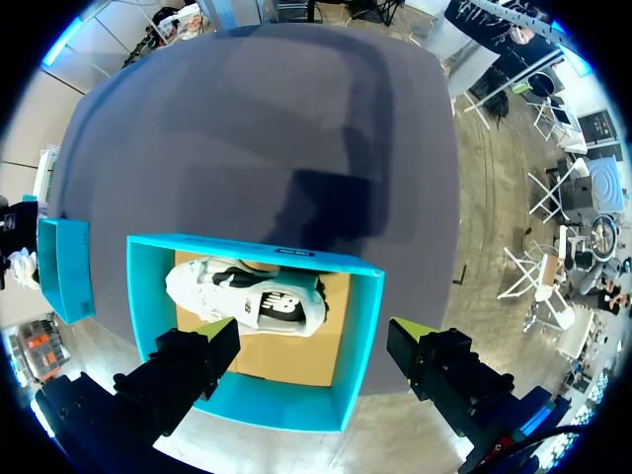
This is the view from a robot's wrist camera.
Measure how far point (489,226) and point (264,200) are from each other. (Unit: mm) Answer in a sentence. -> The actual distance between point (489,226) and point (264,200) is close to 1685 mm.
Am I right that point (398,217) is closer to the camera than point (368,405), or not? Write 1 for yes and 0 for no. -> 1
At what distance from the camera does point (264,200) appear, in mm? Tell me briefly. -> Looking through the camera, point (264,200) is about 367 mm away.
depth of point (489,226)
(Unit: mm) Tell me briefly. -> The range from the camera to point (489,226) is 1210 mm.
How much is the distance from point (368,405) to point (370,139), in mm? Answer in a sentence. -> Measured point to point, point (368,405) and point (370,139) are 1784 mm apart.
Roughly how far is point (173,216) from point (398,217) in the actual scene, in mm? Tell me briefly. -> The straight-line distance between point (173,216) and point (398,217) is 455 mm.
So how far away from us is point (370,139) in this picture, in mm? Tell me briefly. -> In camera coordinates, point (370,139) has a depth of 370 mm.
